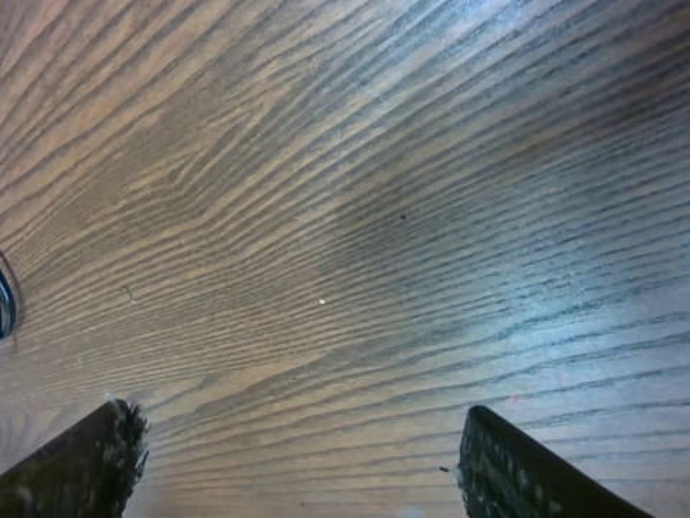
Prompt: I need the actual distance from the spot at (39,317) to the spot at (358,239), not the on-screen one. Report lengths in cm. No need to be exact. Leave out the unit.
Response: 23

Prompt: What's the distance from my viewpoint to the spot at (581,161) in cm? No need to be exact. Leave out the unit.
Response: 12

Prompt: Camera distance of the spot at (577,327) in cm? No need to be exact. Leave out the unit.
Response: 14

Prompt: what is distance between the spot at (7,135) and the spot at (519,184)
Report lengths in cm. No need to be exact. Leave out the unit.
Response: 22

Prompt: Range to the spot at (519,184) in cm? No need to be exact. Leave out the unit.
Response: 13

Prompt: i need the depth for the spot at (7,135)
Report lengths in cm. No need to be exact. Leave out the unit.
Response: 20

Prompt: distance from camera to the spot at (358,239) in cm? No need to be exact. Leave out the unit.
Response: 15

